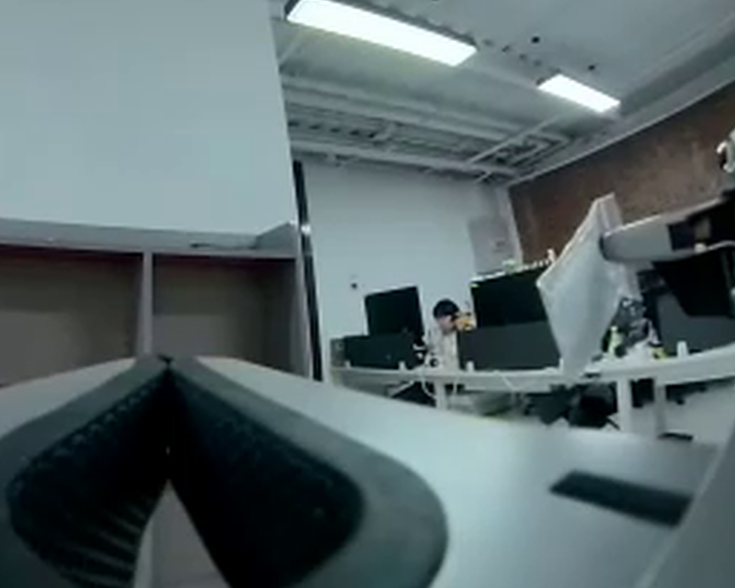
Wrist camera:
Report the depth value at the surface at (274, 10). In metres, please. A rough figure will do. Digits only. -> 2.0
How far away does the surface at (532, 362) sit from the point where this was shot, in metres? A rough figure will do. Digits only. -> 2.8
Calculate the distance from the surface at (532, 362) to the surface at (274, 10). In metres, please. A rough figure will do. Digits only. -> 2.5
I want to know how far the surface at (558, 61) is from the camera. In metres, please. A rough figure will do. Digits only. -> 3.7
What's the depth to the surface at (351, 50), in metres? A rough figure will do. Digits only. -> 2.8
